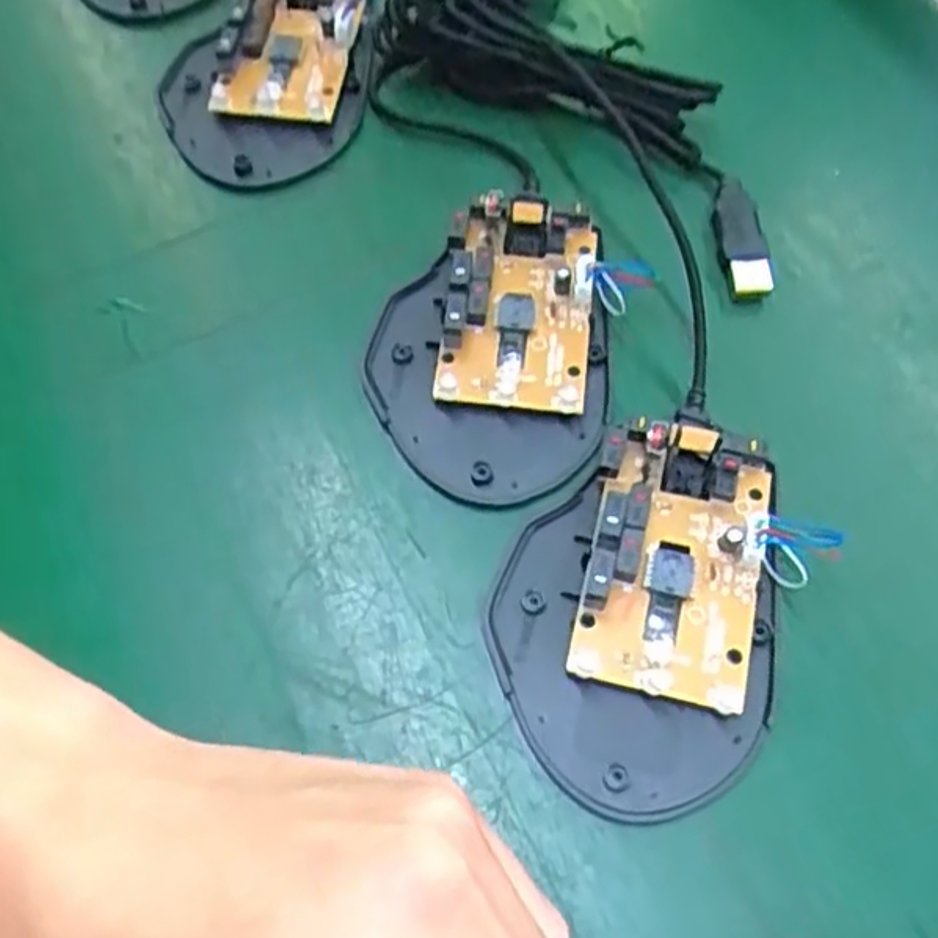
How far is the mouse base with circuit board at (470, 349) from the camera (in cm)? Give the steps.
Edge pixels: (492, 189), (492, 509)
Physical span ≈ 9.5 cm
Span in the image = 509 − 189 = 320 px
Focal length ≈ 950 px
Depth = focal length × physical span / span in the image = 950 × 9.5 / 320 = 28.2 cm
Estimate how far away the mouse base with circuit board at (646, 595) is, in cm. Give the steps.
Edge pixels: (638, 420), (638, 823)
Physical span ≈ 10.3 cm
Span in the image = 823 − 420 = 403 px
Depth = focal length × physical span / span in the image = 950 × 10.3 / 403 = 24.3 cm
